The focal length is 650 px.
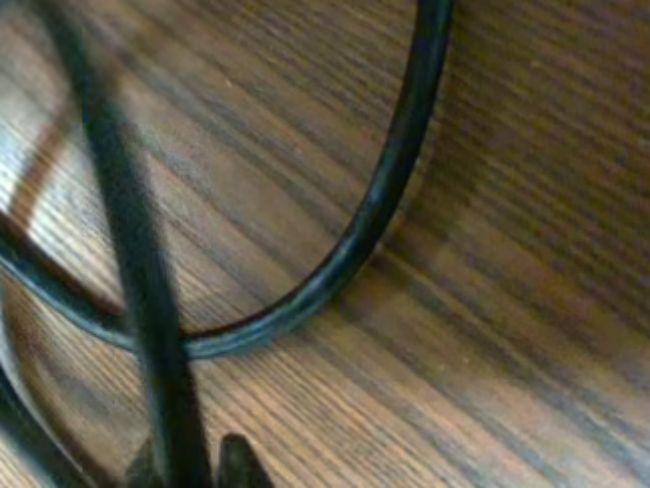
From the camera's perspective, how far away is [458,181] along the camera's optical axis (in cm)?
11.6

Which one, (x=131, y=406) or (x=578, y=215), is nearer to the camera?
(x=578, y=215)

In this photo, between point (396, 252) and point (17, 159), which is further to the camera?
point (17, 159)

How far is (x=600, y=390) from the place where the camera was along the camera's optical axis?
4.39 inches

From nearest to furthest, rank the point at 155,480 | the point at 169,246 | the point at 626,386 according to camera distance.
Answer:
the point at 155,480 → the point at 626,386 → the point at 169,246

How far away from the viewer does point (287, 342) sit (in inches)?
4.99

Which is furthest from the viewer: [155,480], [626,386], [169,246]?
[169,246]

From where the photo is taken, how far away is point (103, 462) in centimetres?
14.1

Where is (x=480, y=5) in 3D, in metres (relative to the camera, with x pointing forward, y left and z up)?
(0.113, -0.025, 0.040)

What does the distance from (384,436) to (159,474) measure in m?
0.06

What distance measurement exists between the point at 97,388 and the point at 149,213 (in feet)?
0.14

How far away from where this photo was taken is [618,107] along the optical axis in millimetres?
108

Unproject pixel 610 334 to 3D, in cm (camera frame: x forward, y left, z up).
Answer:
(11.1, -4.3, -1.4)

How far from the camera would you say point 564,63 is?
11.0 centimetres

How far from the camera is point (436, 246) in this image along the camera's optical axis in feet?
0.39

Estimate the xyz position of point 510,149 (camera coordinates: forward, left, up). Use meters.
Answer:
(0.113, -0.030, 0.016)

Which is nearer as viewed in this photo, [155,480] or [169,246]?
[155,480]

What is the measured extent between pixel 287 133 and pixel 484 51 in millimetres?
37

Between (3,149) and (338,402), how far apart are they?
0.10 metres

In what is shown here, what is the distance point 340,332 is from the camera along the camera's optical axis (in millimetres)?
124

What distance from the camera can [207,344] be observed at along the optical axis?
13.0 cm
